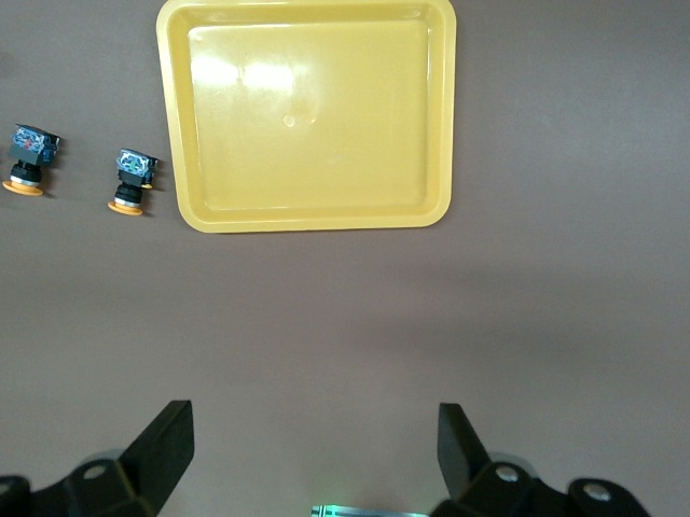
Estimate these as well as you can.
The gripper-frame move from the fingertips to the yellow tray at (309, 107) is 3.2cm to the left, 20.5cm up and 37.1cm forward.
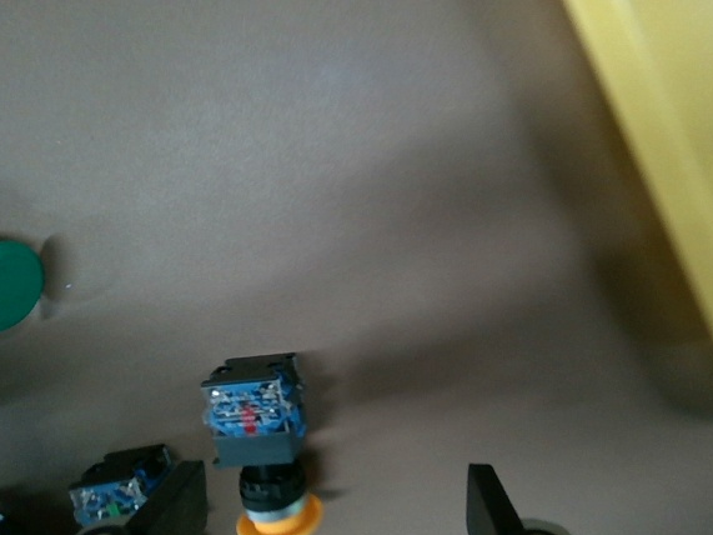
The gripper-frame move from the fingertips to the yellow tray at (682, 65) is 12.2cm to the right, 14.3cm up and 2.3cm forward.
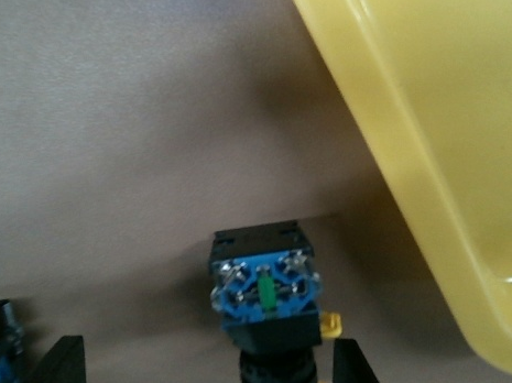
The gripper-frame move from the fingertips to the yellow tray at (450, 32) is 8.3cm to the right, 11.6cm up and 0.6cm back.
